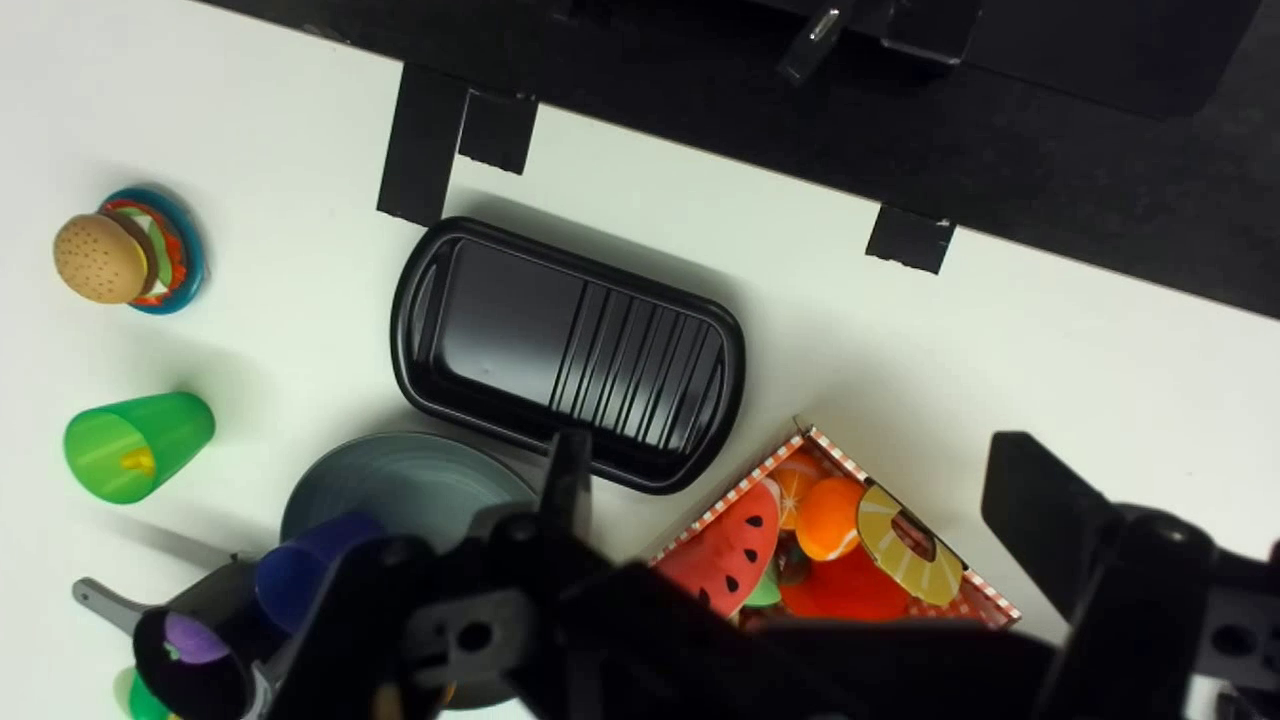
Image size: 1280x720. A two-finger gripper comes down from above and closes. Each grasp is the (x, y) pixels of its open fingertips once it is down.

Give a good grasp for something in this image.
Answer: [[585, 291], [588, 234]]

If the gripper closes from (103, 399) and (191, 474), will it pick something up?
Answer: Yes

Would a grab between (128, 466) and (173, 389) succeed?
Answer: No

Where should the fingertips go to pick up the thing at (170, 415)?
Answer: [[112, 392], [174, 490]]

